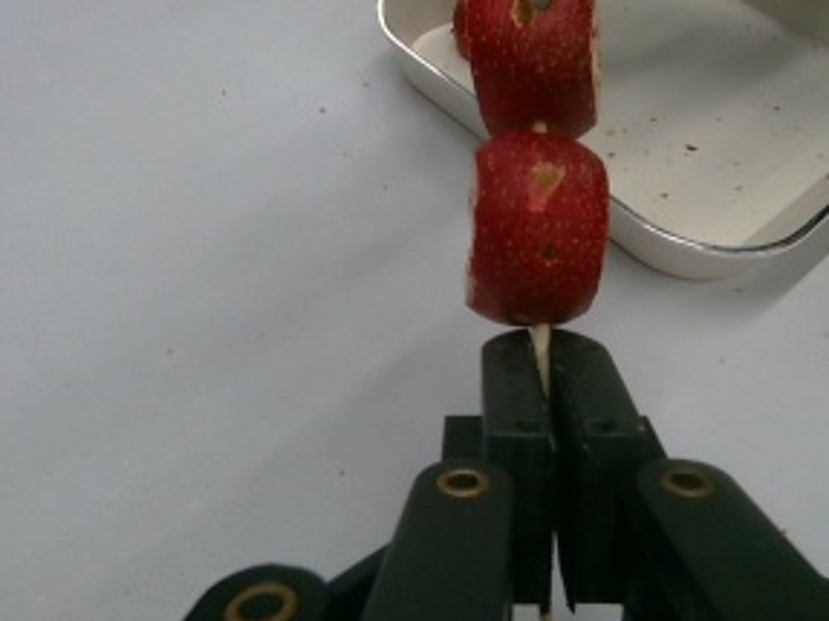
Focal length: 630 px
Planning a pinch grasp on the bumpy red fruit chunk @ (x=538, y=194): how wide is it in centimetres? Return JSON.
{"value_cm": 1.7}
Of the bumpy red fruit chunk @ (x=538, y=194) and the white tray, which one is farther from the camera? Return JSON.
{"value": "white tray"}
